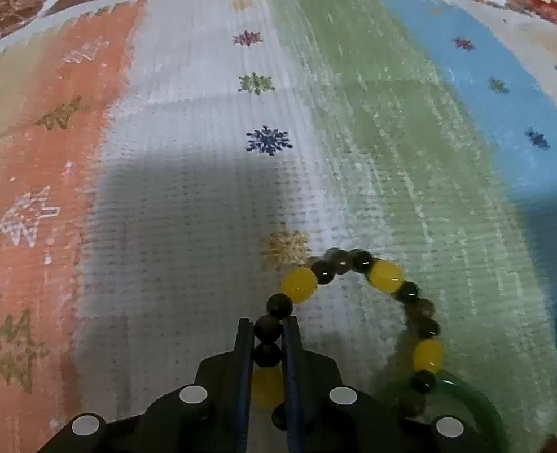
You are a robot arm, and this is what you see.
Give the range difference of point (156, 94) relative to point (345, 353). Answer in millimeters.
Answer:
71 mm
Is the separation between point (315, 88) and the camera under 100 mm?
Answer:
no
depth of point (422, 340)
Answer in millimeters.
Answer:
125 mm
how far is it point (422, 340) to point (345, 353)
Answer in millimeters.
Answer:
32 mm
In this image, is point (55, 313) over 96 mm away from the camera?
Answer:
yes
